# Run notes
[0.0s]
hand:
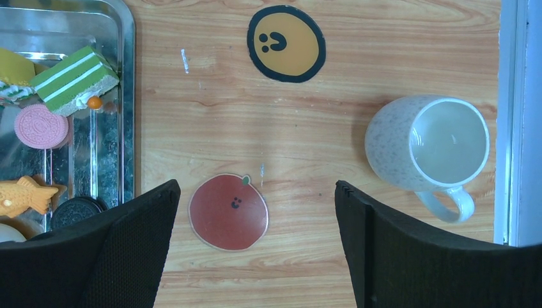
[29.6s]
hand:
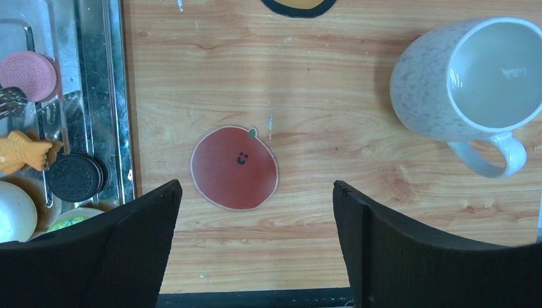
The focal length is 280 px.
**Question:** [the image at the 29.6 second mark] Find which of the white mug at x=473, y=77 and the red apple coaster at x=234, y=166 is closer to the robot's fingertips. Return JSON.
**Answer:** {"answer": "red apple coaster"}

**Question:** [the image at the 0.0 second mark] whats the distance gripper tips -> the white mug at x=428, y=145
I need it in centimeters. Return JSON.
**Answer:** {"answer_cm": 23.9}

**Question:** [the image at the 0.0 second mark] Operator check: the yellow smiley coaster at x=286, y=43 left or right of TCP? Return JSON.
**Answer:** {"answer": "right"}

